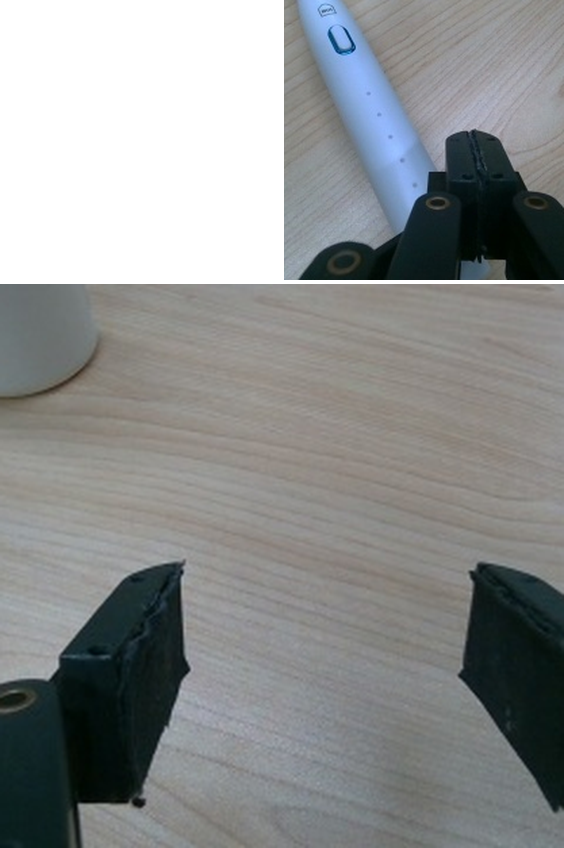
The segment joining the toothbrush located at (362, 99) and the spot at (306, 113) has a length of 3 cm.
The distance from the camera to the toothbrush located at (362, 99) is 12 cm.
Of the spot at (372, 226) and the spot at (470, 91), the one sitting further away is the spot at (470, 91).
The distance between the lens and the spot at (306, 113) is 14 cm.
